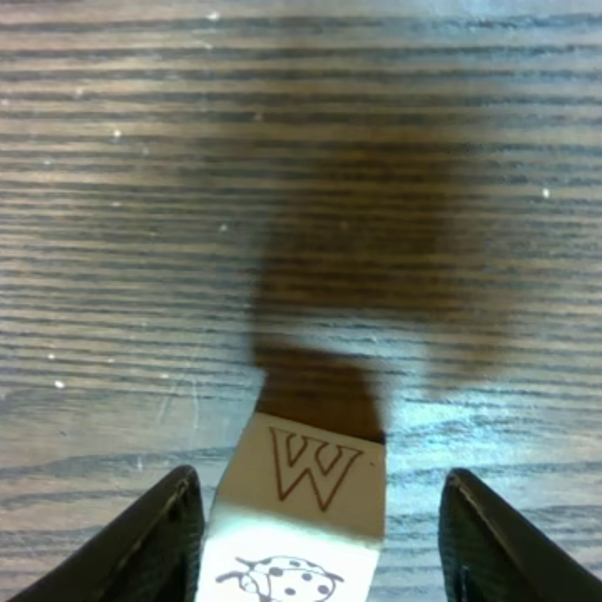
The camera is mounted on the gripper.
fingertip centering move for the dark drawing located at (283, 577): 0.6 cm to the left, then 1.0 cm down.
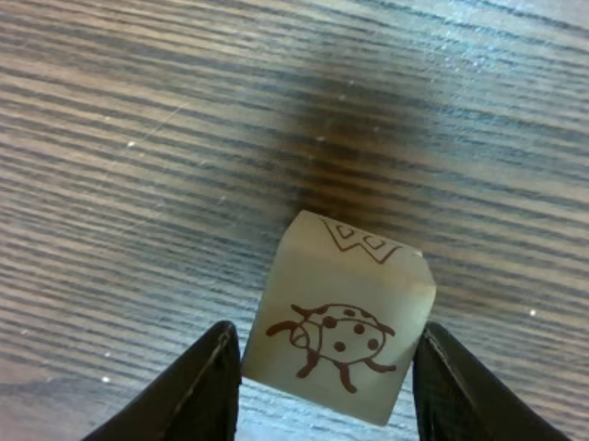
fingertip centering move for the block: 0.4 cm to the right, then 1.3 cm up.
